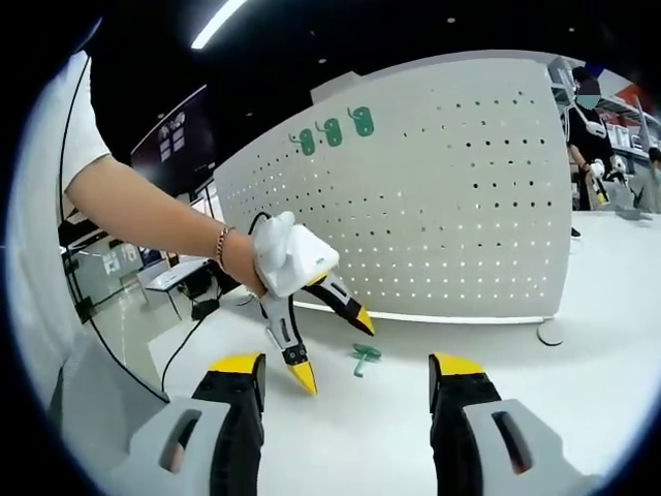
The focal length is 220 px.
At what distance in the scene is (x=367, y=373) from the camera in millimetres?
257

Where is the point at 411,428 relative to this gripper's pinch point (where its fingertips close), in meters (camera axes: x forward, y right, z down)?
(0.035, 0.059, 0.123)

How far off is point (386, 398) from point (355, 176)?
0.297 m

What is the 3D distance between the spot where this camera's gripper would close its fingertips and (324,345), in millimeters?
230

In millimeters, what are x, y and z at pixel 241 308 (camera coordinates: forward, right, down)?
(527, -272, 147)

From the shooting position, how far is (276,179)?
1.248ft

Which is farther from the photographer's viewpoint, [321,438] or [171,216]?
[171,216]

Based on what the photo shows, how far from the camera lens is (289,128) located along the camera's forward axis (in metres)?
0.324

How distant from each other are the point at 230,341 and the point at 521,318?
1.739ft

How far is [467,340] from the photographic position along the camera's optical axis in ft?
0.848

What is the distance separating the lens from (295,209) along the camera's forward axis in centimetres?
38.2

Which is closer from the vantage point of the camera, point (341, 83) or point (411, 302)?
point (411, 302)

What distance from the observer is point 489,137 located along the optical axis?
19.1cm

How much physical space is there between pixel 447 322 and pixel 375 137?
29.7cm

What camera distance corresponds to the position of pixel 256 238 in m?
0.196

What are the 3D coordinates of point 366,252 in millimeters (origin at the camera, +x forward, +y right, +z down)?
(342, 37, -1)

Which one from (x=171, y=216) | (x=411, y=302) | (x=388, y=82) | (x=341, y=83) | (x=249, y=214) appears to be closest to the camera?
(x=171, y=216)

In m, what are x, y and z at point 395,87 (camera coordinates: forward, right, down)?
(0.220, 0.069, -0.219)

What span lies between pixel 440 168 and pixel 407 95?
107 mm

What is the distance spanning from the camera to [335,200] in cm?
33.5

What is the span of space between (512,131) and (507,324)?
0.270 m

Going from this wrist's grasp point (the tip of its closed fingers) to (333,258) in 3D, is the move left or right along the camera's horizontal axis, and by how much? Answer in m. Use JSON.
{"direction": "left", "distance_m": 0.021}

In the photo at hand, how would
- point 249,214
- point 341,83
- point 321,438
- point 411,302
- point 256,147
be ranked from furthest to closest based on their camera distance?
point 341,83 → point 249,214 → point 256,147 → point 411,302 → point 321,438

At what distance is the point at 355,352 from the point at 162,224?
31.2 cm

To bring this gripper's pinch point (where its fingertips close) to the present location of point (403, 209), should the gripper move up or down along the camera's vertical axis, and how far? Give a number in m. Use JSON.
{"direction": "up", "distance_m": 0.116}

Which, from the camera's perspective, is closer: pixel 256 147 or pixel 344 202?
pixel 344 202

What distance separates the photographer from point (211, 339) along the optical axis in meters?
0.400
